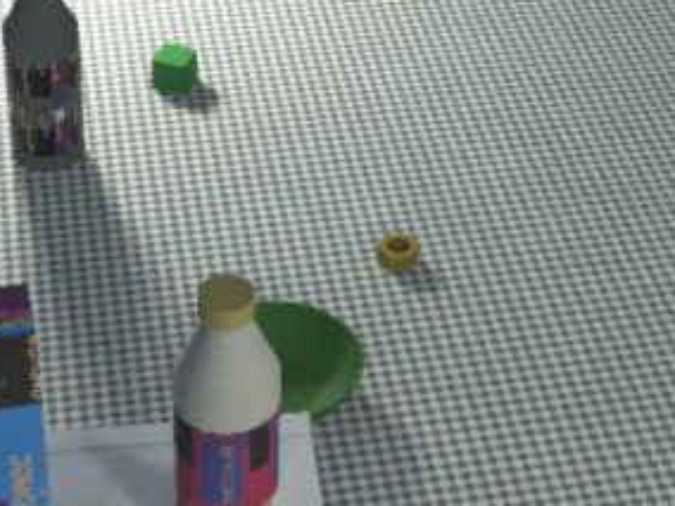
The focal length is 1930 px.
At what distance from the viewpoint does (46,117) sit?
1.715m

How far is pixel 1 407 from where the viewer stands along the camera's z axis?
0.987 m

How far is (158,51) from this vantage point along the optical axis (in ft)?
6.074

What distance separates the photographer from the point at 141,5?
1.978 m

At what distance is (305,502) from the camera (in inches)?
44.26

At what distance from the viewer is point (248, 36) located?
193.8cm

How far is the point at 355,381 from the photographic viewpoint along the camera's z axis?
149.3 cm

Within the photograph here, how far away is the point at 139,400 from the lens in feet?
5.003

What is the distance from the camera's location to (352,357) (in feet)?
5.014
